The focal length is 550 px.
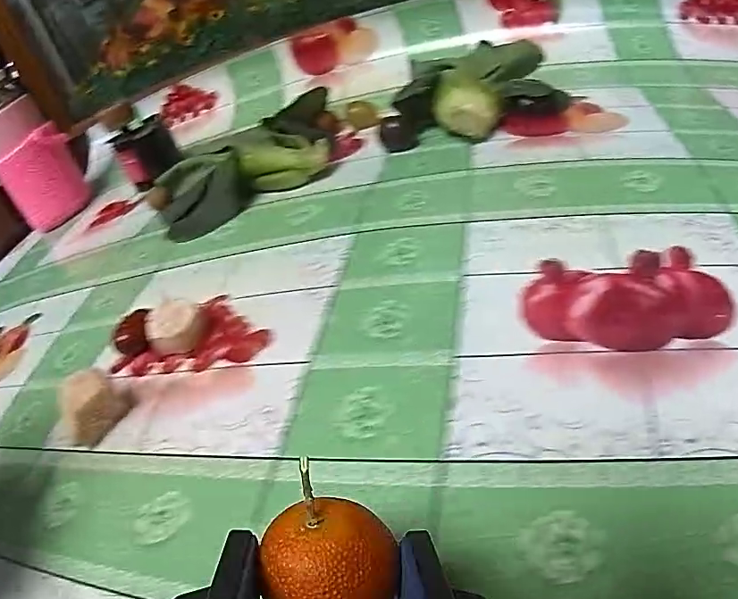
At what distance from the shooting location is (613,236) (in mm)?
237

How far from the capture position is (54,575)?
0.165m

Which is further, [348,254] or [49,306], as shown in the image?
[49,306]

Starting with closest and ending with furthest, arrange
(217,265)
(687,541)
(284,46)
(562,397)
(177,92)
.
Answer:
1. (687,541)
2. (562,397)
3. (217,265)
4. (284,46)
5. (177,92)

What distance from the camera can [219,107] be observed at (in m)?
0.589

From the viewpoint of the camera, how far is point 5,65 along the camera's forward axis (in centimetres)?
130.9

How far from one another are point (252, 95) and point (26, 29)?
3.837 feet

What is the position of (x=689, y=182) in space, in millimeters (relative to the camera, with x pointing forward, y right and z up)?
(260, 173, 71)

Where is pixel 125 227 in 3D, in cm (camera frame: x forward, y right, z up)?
(43.2, -20.2, 6.8)

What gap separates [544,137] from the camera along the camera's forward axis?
0.339 meters

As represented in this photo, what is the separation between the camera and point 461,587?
131mm

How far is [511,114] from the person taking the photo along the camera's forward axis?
0.375 meters

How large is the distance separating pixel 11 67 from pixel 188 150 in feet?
4.094

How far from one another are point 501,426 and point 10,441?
0.249m

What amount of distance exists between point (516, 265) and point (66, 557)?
0.732 feet

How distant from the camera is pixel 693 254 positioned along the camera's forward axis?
214mm

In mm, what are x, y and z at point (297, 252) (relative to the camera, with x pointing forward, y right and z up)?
(298, -38, 26)

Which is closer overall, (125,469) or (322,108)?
(125,469)

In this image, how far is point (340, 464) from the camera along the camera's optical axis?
0.177m

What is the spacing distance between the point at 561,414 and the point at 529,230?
0.371ft

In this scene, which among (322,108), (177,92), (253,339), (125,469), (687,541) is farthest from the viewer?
(177,92)

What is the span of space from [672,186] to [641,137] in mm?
69

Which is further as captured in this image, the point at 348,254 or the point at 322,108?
the point at 322,108
